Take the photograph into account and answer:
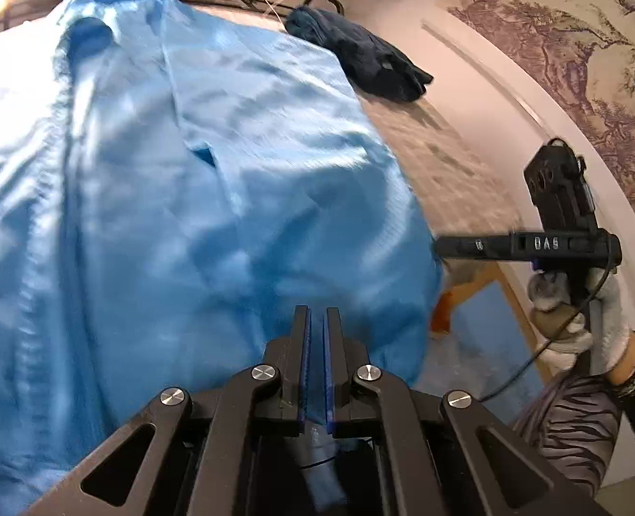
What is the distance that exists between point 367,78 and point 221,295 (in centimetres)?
43.4

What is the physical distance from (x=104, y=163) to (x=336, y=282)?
0.569 feet

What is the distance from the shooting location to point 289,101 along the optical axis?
0.894ft

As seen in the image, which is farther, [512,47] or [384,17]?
[384,17]

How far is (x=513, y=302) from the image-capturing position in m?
0.99

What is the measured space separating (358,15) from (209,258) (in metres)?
1.79

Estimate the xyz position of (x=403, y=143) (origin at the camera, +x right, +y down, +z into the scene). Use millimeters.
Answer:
(118, -155, 364)

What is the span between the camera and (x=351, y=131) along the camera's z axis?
0.26 m

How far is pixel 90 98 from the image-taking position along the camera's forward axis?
6.45 inches

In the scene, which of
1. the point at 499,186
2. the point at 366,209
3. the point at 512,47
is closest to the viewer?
the point at 366,209

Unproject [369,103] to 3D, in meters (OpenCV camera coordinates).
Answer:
(0.080, -0.236, 0.397)

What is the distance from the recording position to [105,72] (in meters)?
0.18

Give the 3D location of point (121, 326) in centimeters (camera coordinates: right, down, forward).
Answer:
(-9.5, 3.5, 11.6)

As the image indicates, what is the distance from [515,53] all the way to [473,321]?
1002 millimetres

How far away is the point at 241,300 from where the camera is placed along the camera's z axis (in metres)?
0.15

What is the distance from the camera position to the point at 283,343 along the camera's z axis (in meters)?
0.10

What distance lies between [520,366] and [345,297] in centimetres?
104.6

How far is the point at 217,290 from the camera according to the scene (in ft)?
0.49

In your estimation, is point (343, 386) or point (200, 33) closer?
point (343, 386)

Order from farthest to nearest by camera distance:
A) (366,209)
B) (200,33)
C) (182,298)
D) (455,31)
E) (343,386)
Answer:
(455,31)
(200,33)
(366,209)
(182,298)
(343,386)

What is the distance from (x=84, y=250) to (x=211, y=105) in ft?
0.57

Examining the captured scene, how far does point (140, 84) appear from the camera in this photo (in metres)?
0.20

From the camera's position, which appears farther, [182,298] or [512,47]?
[512,47]
